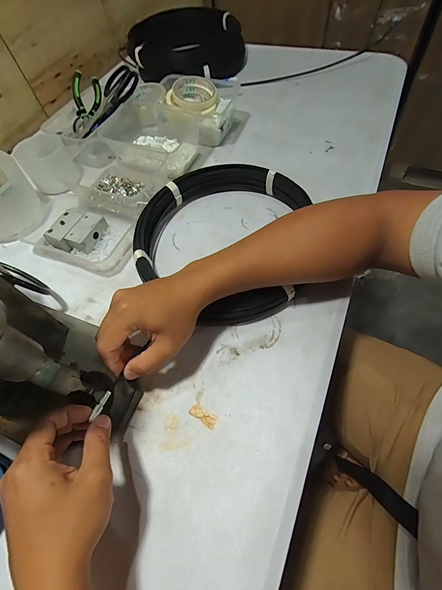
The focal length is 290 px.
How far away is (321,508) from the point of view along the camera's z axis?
1.413 ft

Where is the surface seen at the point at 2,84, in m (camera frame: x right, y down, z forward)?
(-0.517, -0.497, 0.684)

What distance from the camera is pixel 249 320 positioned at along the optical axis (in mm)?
386

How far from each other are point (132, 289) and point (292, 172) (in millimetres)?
404

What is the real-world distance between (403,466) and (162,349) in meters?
0.357

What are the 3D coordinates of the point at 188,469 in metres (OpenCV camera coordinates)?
(-0.034, 0.184, 0.304)

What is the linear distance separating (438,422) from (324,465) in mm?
206

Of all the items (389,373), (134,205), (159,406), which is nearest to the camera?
(159,406)

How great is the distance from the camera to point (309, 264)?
32.1 cm

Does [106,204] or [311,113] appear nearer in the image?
[106,204]

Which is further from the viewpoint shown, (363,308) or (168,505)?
(363,308)

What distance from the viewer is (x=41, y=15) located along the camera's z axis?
27.43 inches

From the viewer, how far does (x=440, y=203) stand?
0.280 meters

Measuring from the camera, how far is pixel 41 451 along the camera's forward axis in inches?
9.07

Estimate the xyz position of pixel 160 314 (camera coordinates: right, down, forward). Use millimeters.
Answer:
(-61, 20, 293)

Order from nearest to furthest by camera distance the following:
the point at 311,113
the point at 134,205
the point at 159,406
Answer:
the point at 159,406
the point at 134,205
the point at 311,113

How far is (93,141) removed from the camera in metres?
0.533

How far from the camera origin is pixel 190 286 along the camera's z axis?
0.311 m

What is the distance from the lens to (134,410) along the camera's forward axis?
13.49 inches

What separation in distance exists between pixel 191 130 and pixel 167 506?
23.63 inches

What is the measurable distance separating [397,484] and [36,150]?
0.778m

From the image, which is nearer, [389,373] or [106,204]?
[389,373]

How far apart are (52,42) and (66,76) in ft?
0.243
